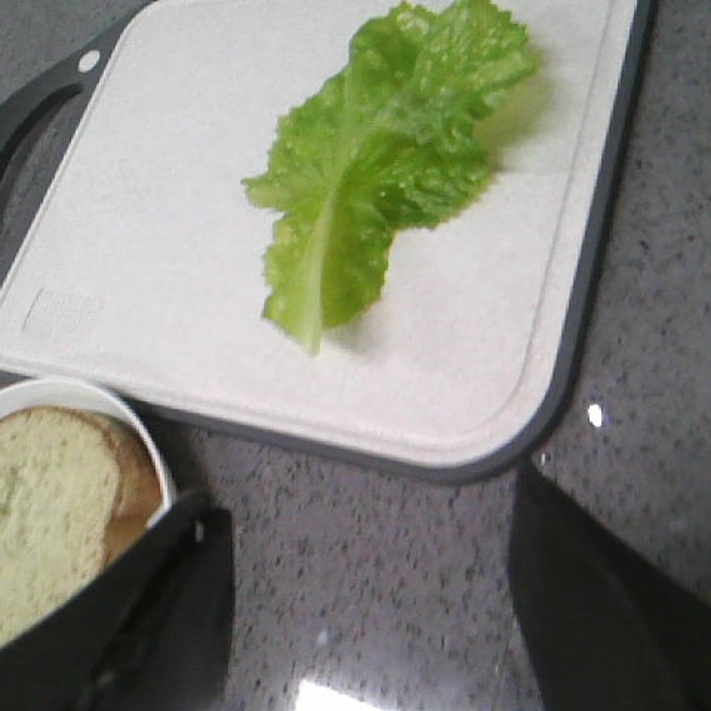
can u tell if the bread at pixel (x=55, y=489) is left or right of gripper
left

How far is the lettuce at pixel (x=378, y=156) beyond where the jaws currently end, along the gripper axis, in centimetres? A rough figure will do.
21 cm

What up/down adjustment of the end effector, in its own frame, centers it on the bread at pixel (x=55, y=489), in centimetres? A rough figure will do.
down by 9 cm

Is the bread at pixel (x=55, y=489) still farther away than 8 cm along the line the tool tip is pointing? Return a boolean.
true

